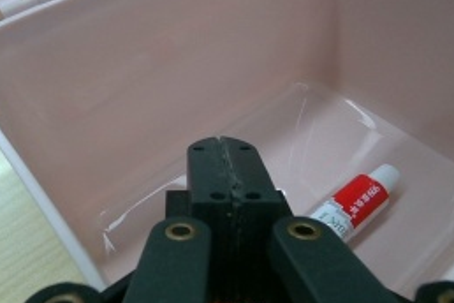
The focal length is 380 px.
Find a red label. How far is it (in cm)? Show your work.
Location: (359, 198)
Opposite edges: (348, 183), (372, 211)
Apparent size = √((372 - 348)² + (211 - 183)²) = 37 px
True size ≈ 2.0 cm
Depth = focal length × true size / apparent size = 380 × 2.0 / 37 = 20.5 cm
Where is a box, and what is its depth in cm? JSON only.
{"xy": [352, 48], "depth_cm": 28.0}
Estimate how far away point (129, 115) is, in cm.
23.8
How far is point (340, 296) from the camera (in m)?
0.055
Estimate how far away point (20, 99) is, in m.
0.190
